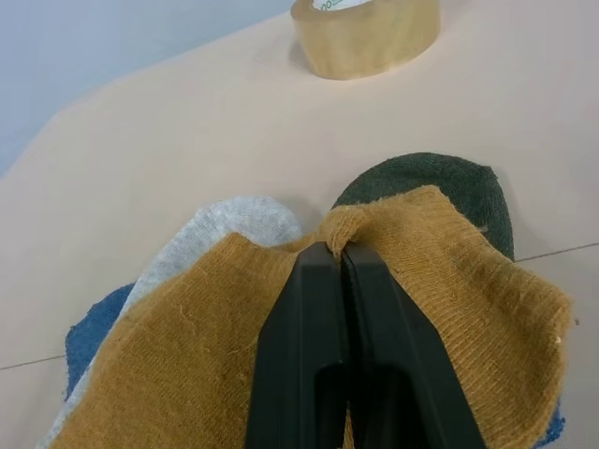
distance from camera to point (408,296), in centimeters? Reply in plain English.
The distance from the camera to point (408,296) is 7.2 cm.
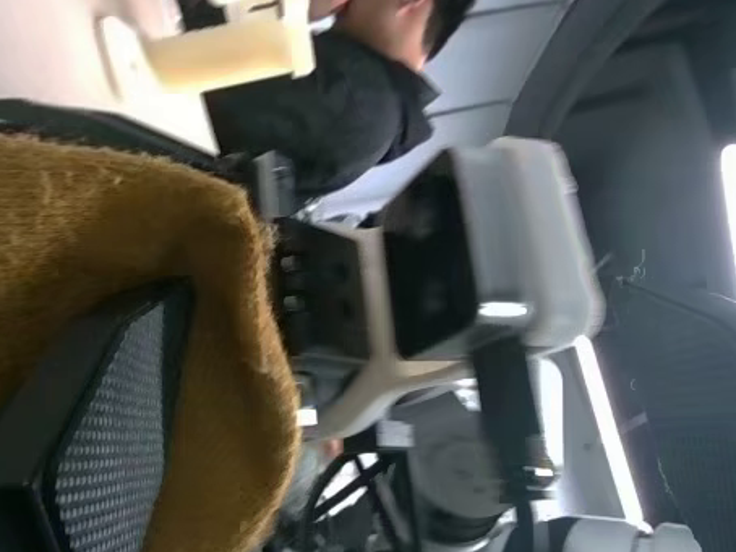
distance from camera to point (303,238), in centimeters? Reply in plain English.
The distance from the camera to point (303,238) is 15.6 cm.
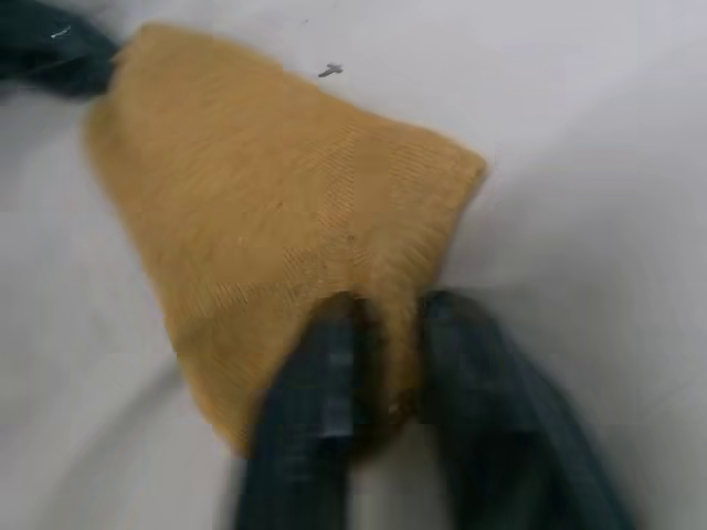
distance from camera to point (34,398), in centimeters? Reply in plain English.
The distance from the camera to point (34,398) is 11.4 cm.
